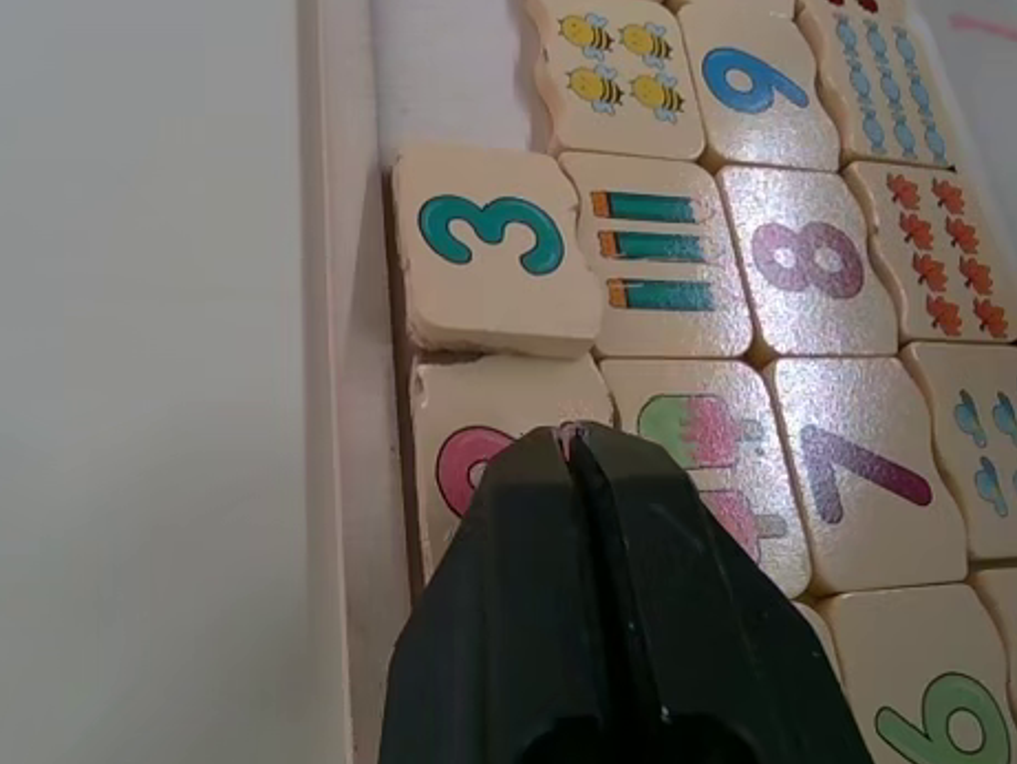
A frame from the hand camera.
Query: What's the actual width across the tile at (x=499, y=277) in cm? Number only.
Result: 2.7
